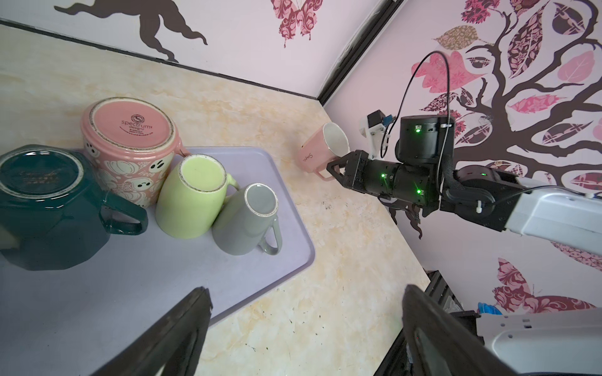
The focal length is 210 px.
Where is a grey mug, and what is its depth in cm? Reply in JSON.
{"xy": [247, 216], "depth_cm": 28.1}
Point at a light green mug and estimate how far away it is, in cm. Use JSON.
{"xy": [193, 191], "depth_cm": 24.6}
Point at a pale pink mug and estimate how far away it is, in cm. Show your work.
Location: (324, 140)
Edge pixels: (312, 172), (338, 126)
Size in pixels = √((338 − 312)² + (172 − 126)²) = 53 px
Physical size ≈ 12.2 cm
Distance from the camera = focal length × physical size ÷ size in pixels = 210 × 12.2 ÷ 53 = 48.3 cm
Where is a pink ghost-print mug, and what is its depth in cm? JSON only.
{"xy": [132, 143], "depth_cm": 21.9}
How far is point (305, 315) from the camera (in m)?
0.355
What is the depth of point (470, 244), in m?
0.614
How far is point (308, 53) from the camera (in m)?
0.711
